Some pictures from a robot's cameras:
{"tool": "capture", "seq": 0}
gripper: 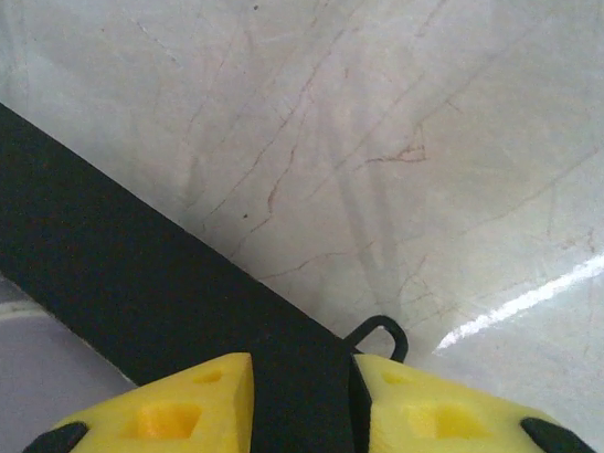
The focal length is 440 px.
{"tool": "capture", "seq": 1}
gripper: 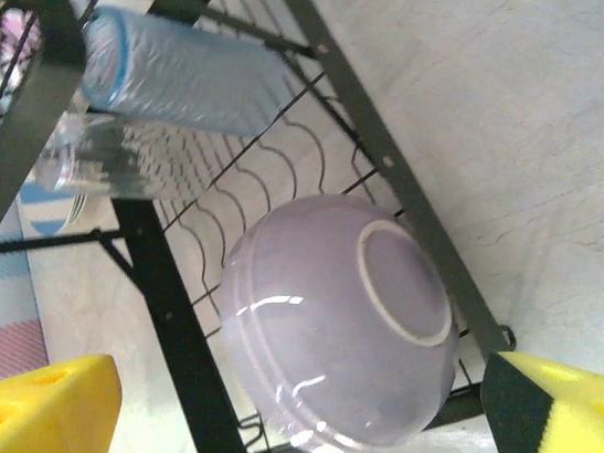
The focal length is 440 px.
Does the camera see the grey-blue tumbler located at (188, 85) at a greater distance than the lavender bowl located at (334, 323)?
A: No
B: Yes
B
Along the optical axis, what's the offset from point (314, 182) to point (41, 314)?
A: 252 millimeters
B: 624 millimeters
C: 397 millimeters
C
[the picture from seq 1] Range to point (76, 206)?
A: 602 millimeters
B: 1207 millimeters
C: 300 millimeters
A
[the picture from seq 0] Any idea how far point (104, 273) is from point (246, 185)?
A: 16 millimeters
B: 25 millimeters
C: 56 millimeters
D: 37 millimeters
C
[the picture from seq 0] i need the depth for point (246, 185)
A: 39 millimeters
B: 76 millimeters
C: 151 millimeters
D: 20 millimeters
C
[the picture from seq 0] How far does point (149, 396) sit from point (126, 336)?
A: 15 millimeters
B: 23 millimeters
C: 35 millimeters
C
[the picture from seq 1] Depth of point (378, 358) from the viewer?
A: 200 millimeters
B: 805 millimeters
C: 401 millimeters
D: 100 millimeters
A
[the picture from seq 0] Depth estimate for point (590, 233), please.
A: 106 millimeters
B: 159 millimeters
A
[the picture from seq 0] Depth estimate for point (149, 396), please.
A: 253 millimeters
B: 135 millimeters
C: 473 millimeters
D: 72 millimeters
D
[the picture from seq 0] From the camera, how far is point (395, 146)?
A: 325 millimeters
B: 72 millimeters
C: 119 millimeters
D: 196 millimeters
C
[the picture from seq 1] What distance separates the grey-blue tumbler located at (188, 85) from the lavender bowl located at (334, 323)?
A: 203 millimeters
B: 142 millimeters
A
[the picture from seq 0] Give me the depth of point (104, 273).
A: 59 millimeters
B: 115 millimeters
B
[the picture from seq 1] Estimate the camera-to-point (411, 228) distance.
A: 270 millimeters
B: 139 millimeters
A
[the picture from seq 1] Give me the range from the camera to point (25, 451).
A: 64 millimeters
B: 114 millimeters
A
